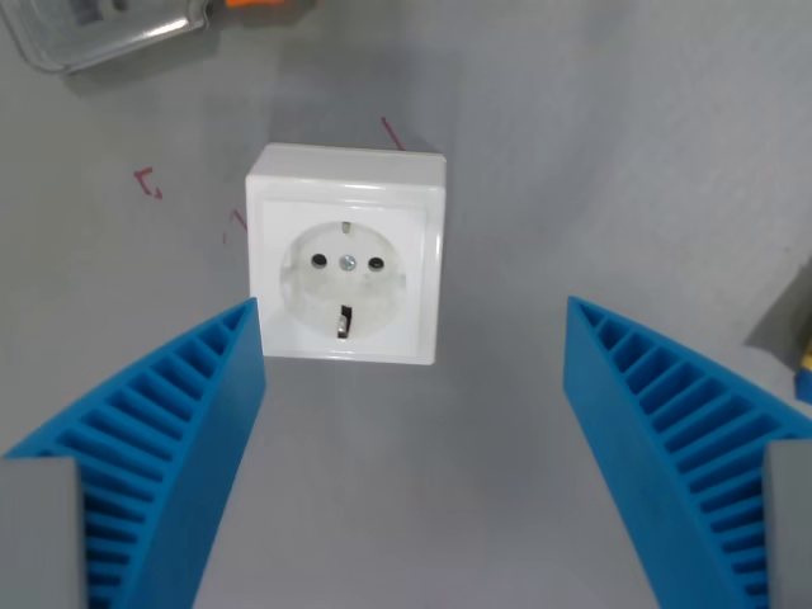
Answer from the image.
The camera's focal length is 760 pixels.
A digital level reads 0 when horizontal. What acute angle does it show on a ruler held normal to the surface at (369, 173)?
3°

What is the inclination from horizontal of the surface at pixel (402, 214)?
5°

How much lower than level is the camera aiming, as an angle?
67°

